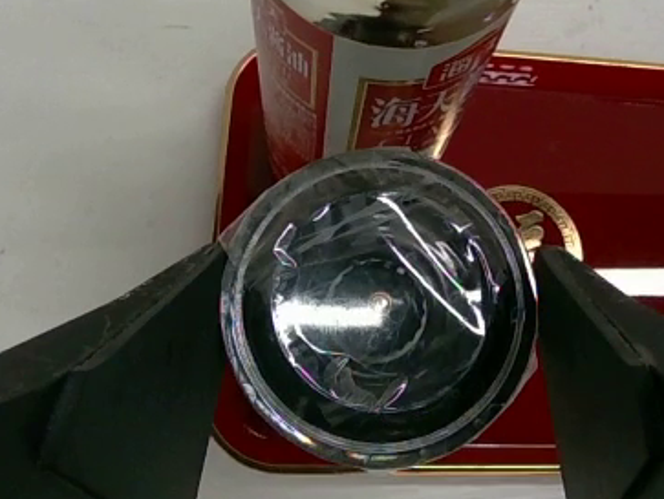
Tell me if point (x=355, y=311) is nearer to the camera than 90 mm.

no

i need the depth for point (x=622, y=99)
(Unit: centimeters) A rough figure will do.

31 cm

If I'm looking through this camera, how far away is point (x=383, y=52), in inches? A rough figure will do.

6 in

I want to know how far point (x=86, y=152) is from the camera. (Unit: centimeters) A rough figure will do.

29 cm

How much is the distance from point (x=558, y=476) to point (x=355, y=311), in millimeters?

172 mm

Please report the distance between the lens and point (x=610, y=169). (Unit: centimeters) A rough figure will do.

30 cm

